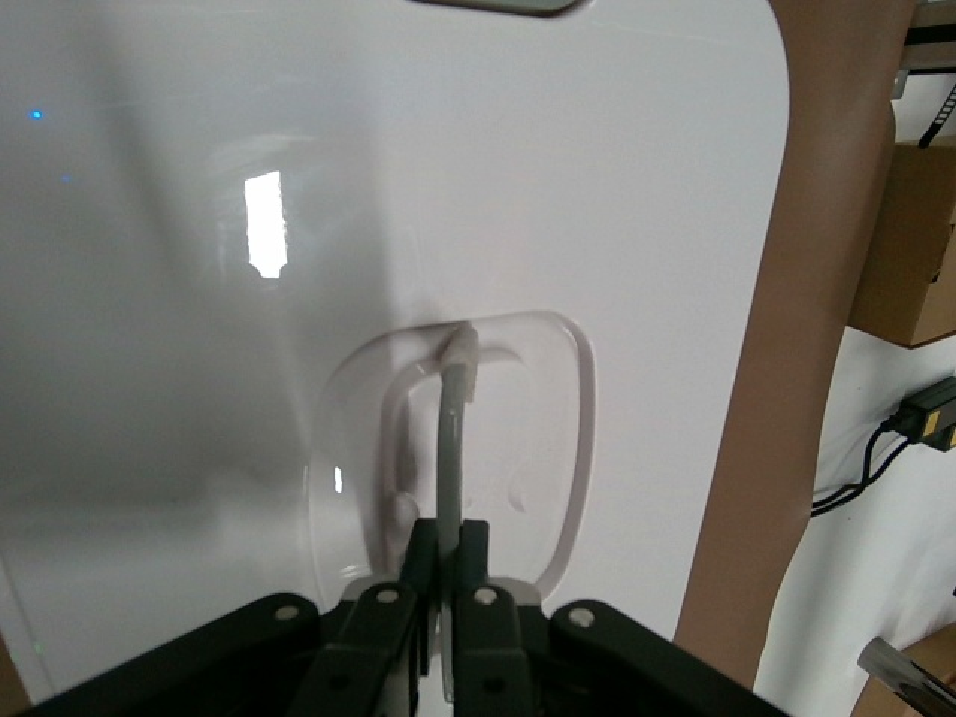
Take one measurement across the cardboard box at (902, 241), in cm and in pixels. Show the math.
True size ≈ 17.2 cm
Edges: (902, 144), (902, 345)
Size in pixels = 345 - 144 = 201 px
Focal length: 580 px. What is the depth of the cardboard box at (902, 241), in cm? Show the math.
Depth = focal length · true size / size in pixels = 580 · 17.2 / 201 = 49.6 cm
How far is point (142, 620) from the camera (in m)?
0.16
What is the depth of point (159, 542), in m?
0.16
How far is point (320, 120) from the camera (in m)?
0.14
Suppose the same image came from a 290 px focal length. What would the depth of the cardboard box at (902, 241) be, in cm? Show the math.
Depth = focal length · true size / size in pixels = 290 · 17.2 / 201 = 24.8 cm
